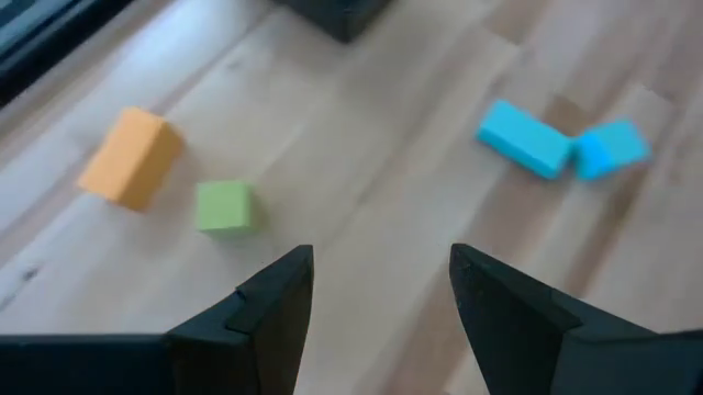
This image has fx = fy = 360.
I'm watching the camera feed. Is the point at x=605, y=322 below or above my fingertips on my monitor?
The point at x=605, y=322 appears below the fingertips in the frame.
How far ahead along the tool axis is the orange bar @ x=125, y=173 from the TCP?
Roughly 4.5 in ahead of the tips.
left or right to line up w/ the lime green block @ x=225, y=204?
Left, I think.
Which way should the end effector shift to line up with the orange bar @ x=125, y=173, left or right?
Should be left.
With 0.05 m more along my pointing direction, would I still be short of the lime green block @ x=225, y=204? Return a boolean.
true
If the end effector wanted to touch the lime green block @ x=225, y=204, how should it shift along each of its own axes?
You'd move 3.5 in to the left, 0.8 in down and 4.1 in forward.
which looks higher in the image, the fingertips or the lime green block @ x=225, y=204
In the image, the lime green block @ x=225, y=204 appears higher than the fingertips.
